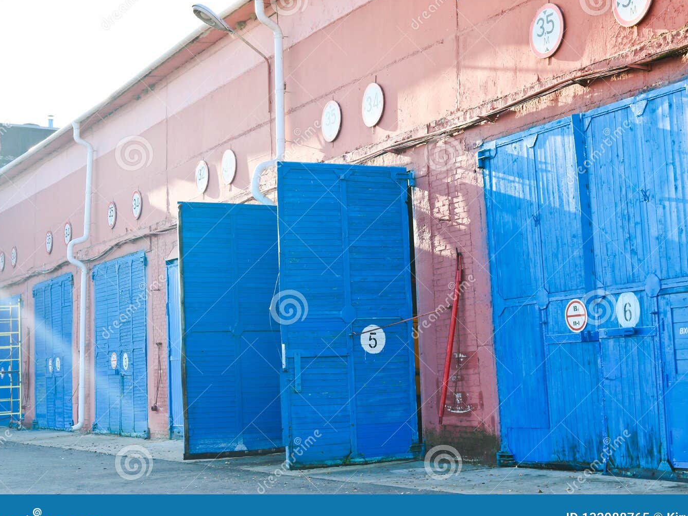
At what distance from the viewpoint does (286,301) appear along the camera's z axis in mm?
10653

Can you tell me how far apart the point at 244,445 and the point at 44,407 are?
12974 mm

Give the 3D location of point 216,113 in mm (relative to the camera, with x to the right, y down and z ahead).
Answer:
(-2140, -2426, 15838)

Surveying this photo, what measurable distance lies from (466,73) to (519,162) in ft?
4.53

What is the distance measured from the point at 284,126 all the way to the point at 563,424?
630 centimetres

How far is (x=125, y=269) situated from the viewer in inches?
754

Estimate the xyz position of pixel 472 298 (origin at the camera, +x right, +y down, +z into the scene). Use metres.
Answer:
(1.42, 0.45, 10.45)

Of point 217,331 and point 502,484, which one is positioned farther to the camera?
point 217,331

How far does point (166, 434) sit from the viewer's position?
17.0 meters

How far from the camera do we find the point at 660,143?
8.20 m

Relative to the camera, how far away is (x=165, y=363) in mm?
17193

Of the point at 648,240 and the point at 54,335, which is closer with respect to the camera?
the point at 648,240

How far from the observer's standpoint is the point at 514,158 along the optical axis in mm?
9890

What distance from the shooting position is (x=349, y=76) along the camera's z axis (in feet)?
40.8

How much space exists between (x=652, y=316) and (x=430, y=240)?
3.40 metres

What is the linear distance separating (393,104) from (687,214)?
467cm

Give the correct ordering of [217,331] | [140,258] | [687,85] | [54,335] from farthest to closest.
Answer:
[54,335] > [140,258] > [217,331] > [687,85]

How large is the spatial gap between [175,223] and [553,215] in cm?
905

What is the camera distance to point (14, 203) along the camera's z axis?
26297 millimetres

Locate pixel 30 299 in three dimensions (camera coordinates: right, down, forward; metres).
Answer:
(-8.32, 1.09, 25.29)

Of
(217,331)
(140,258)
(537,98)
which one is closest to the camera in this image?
(537,98)

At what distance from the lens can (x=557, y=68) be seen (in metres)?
9.37

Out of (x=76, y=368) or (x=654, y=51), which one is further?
(x=76, y=368)
